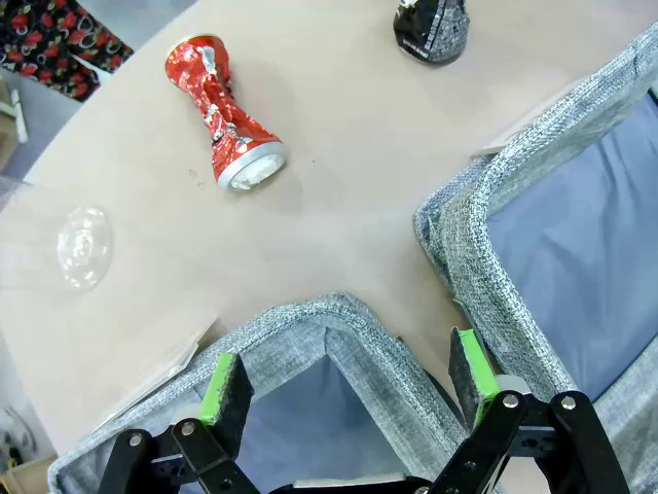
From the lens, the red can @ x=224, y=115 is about 22.5 cm away.
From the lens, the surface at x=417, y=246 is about 24.5 cm away.
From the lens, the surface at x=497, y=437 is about 7.5 cm away.
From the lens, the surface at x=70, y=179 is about 29.8 cm away.
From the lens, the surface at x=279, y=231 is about 26.0 cm away.
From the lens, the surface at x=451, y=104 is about 25.0 cm away.
